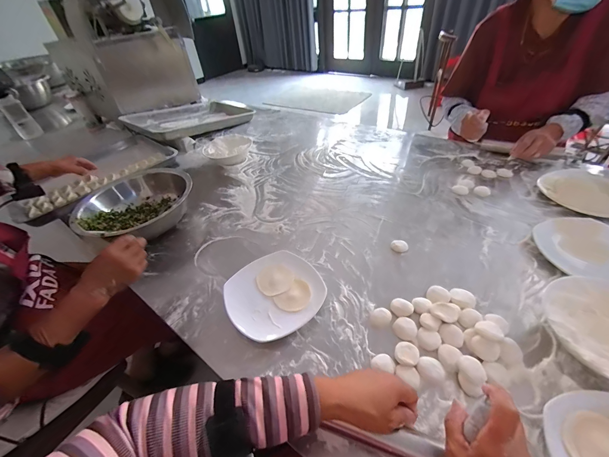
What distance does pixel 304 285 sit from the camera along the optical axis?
516mm

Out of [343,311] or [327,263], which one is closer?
[343,311]

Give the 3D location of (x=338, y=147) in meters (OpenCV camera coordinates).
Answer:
(0.123, -0.294, 0.976)

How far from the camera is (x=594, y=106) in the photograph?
2.571 feet

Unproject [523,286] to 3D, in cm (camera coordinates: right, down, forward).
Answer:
(41.5, 11.0, 50.8)

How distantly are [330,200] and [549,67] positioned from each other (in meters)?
0.78

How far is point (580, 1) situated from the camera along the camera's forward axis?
26.51 inches

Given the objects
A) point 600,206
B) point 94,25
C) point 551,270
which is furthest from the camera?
point 94,25

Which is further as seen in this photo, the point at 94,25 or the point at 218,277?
the point at 94,25

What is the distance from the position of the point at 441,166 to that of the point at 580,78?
0.46 m

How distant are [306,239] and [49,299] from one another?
21.72 inches

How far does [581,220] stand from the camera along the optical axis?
0.56 meters

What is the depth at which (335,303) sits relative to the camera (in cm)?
50.4

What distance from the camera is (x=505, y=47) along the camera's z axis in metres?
0.83

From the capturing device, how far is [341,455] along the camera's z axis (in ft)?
1.14

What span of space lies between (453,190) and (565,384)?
48.1cm

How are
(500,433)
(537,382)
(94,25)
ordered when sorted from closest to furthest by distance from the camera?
(500,433) → (537,382) → (94,25)

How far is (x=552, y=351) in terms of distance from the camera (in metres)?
0.41

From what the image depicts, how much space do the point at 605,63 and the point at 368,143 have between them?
26.47 inches

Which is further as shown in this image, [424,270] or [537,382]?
[424,270]

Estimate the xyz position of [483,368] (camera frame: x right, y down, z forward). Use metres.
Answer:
(0.257, 0.201, 0.384)

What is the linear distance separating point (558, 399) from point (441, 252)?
279 mm

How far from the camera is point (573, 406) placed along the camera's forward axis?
13.44 inches
